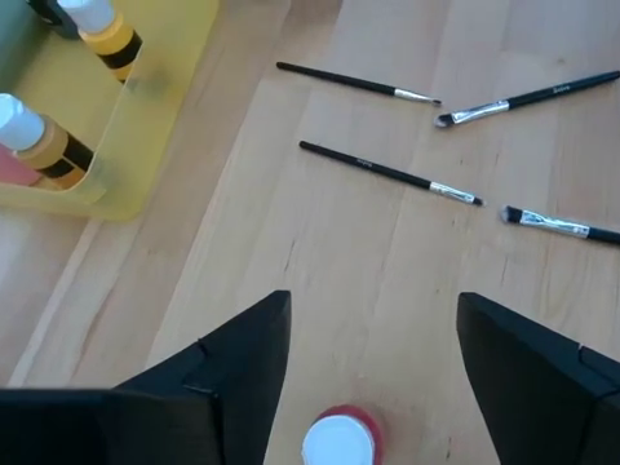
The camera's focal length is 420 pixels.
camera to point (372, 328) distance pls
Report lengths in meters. 0.264 m
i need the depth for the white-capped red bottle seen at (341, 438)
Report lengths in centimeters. 15.6 cm
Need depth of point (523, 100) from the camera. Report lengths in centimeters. 29.6 cm
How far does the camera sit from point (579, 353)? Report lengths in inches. 2.7 in
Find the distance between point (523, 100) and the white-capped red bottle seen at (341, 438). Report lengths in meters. 0.266 m
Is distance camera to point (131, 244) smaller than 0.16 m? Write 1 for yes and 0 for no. 0
